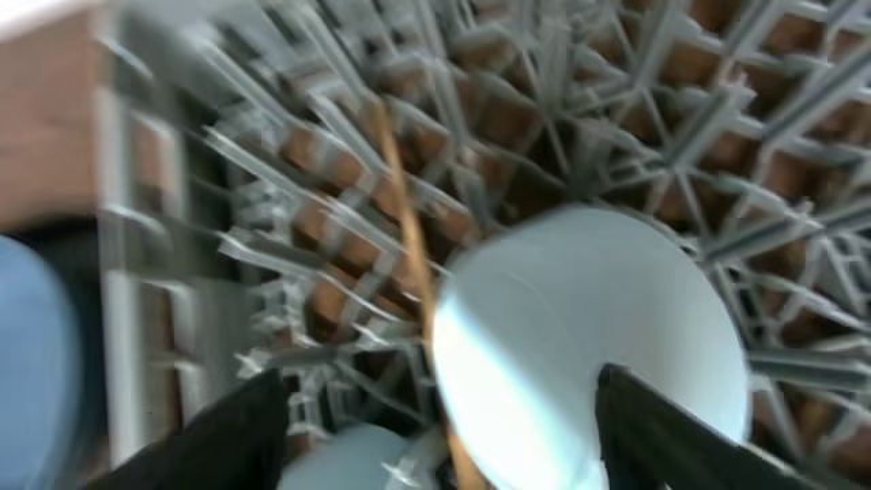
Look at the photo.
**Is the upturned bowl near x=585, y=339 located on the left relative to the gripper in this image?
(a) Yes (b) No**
b

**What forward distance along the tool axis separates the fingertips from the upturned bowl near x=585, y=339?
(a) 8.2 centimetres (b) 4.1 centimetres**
b

